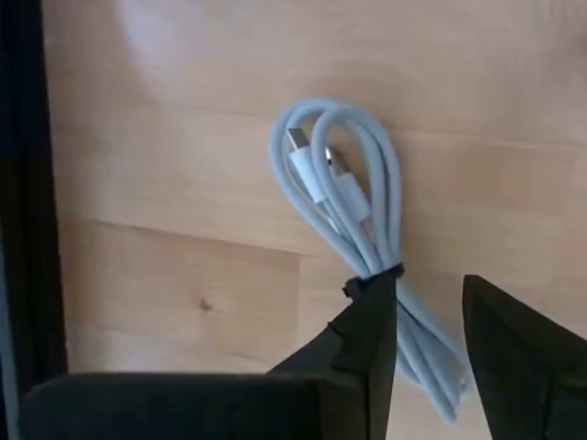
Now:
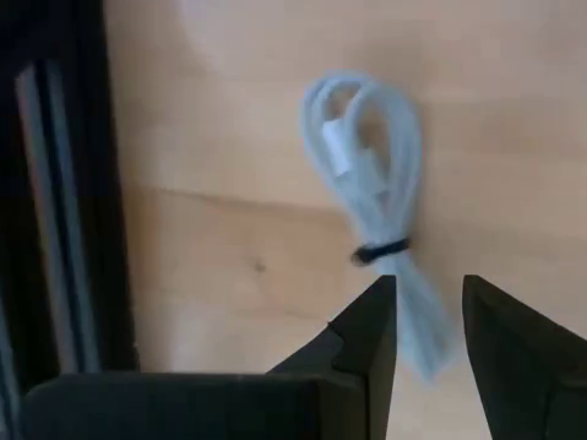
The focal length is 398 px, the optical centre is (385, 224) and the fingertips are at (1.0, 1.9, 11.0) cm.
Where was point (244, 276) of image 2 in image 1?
[188, 315]
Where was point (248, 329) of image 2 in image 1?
[191, 369]
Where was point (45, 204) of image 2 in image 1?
out of view
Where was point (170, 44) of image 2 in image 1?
[118, 69]
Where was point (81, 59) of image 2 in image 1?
[13, 80]
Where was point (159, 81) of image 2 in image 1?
[105, 107]
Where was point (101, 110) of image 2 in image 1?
[36, 135]
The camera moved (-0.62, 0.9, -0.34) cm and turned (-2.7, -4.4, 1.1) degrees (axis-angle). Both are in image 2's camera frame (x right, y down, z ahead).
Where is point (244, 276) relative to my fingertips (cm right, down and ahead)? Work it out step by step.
Match in image 1: (188, 315)
Lens distortion: small
Without the rotation = (188, 315) rotated by (2.7, 4.4, -1.1) degrees = (228, 296)
Disparity in y = 296 - 276 = 20 px
Pixels from centre = 296 - 224 = 72 px
Depth = (focal length * move down - pixels from centre * move ahead) / disparity = (398 * 0.9 - 72 * (-0.34)) / 20 = (358.2 - (-24.48)) / 20 = 382.68 / 20 = 19.1 cm
Right of the camera = (x - centre x) * depth / focal length = (244 - 385) * 19.1 / 398 = -6.8 cm
Down from the camera = (y - centre y) * depth / focal length = (276 - 224) * 19.1 / 398 = 2.5 cm
Offset = (right, down, depth) - fingertips = (-6.8, 2.5, 19.1) - (1.0, 1.9, 11.0) = (-7.8, 0.6, 8.1) cm
Between the fingers? no
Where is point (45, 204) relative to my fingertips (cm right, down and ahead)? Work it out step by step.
Match in image 1: out of view, so can't triangulate
Estimated depth: about 19.1 cm
Right of the camera: about -16.6 cm
Down from the camera: about -1.0 cm
Offset = (right, down, depth) - fingertips = (-16.6, -1.0, 19.1) - (1.0, 1.9, 11.0) = (-17.6, -2.9, 8.1) cm
Between the fingers? no
